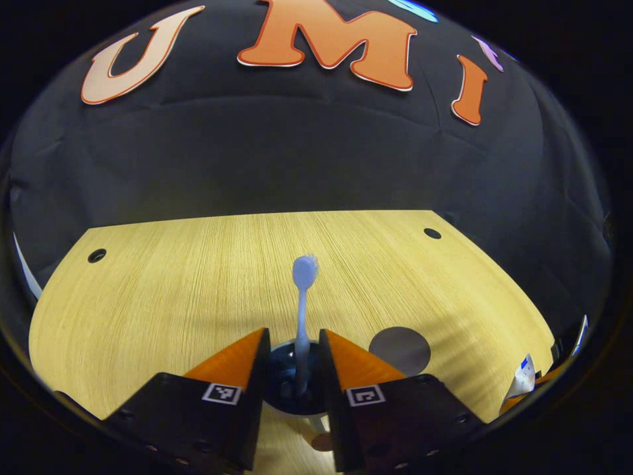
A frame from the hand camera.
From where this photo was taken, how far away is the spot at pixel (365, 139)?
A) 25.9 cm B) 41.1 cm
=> B) 41.1 cm
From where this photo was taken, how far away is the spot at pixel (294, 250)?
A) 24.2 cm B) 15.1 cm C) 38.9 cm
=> C) 38.9 cm
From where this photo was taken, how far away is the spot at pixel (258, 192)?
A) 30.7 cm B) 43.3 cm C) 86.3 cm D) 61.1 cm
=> B) 43.3 cm
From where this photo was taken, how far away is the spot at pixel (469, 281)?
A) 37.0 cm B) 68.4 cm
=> A) 37.0 cm
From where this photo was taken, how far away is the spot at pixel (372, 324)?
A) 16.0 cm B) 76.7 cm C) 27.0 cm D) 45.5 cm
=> C) 27.0 cm
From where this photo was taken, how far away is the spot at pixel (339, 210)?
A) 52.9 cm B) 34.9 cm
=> A) 52.9 cm
